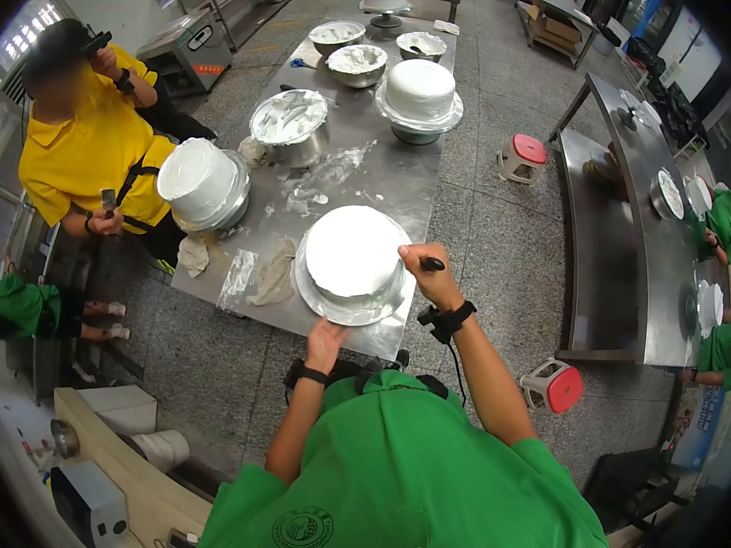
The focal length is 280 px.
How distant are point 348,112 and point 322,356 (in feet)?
2.800

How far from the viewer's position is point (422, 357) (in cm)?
141.4

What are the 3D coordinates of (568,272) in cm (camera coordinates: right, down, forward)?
(126.2, -1.3, 140.4)

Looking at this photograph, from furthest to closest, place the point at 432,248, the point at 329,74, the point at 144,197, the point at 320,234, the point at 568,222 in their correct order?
the point at 568,222, the point at 329,74, the point at 144,197, the point at 320,234, the point at 432,248

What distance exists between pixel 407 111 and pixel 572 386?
1.487 meters

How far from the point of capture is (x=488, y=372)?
39.2 cm

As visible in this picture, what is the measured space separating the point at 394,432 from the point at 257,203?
0.779 meters

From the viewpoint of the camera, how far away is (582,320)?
4.011 ft

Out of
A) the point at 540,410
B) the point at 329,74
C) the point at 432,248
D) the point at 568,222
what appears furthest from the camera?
the point at 568,222

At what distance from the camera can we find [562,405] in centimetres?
111.6

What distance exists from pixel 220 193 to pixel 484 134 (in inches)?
69.43

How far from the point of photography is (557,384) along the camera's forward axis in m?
1.072

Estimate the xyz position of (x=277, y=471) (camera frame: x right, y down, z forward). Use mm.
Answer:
(-146, 338, 374)

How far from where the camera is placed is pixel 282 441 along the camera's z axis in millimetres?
416

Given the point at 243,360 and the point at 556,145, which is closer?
the point at 243,360

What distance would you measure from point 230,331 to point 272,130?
1.194 meters

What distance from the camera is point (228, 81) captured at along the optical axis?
1.887 meters

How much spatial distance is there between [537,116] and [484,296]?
1590 mm

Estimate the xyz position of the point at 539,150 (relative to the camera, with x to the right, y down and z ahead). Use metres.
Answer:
(1.101, -0.778, 1.396)

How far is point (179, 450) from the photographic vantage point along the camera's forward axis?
1.135 m

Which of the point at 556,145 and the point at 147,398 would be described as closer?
the point at 147,398

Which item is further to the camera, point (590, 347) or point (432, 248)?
point (590, 347)

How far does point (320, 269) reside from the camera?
561 millimetres
